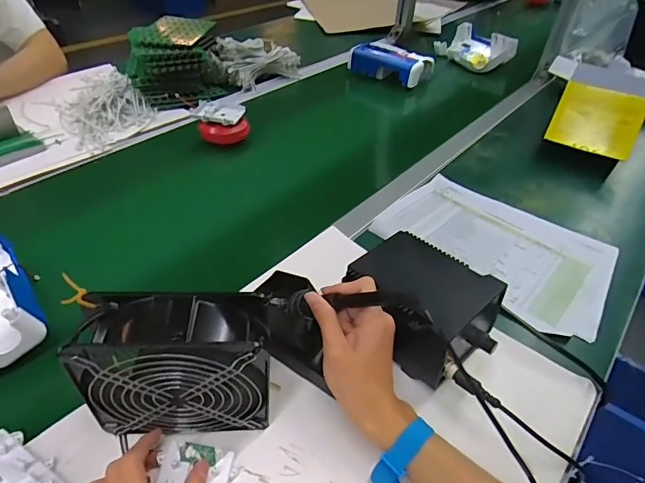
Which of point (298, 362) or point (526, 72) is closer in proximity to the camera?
point (298, 362)

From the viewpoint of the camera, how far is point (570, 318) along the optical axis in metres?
0.545

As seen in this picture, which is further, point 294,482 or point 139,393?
point 294,482

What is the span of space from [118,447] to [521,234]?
59.0 cm

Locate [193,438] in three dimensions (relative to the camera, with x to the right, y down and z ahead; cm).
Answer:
(-12.1, 18.6, 41.1)

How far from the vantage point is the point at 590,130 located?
85.7 cm

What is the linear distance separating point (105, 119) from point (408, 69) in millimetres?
650

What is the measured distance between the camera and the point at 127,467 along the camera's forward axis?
13.10 inches

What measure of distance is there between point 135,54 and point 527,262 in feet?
2.601

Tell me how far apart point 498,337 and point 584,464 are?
35.8 centimetres

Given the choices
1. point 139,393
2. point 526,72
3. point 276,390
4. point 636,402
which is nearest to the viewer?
point 139,393

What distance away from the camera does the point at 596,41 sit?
1.030 meters

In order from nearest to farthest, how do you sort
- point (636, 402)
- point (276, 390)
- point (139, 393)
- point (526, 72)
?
1. point (139, 393)
2. point (276, 390)
3. point (636, 402)
4. point (526, 72)

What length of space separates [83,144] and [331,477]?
67.5cm

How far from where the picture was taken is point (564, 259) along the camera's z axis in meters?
0.616

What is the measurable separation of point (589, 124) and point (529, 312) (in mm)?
514

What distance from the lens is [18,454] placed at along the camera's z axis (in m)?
0.373

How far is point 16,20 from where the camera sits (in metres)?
0.922

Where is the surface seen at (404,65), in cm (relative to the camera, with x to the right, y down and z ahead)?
(18.8, -40.6, 100.5)

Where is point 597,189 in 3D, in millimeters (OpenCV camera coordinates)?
(494, -94, 787)

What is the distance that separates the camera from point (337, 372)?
394mm

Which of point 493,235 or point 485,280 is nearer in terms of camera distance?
point 485,280

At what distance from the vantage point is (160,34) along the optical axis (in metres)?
0.851
